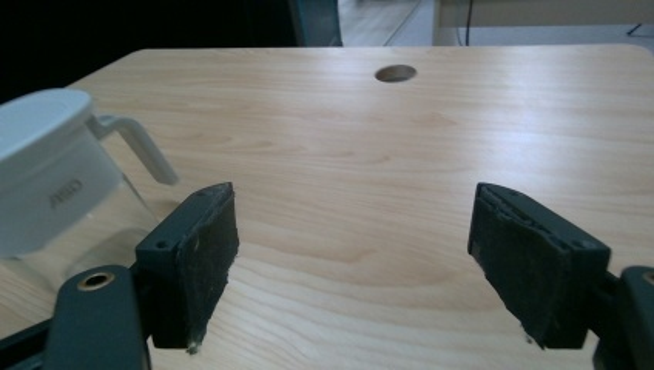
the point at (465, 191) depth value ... 240 millimetres
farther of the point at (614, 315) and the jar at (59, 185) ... the jar at (59, 185)
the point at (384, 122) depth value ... 323 millimetres
